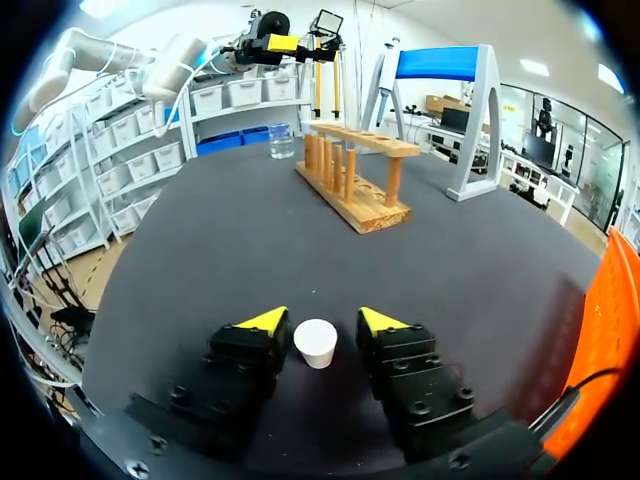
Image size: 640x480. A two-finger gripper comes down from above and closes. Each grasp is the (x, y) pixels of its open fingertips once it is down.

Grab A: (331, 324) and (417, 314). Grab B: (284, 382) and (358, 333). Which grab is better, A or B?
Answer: B

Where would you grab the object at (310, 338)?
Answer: [[280, 356], [354, 345]]

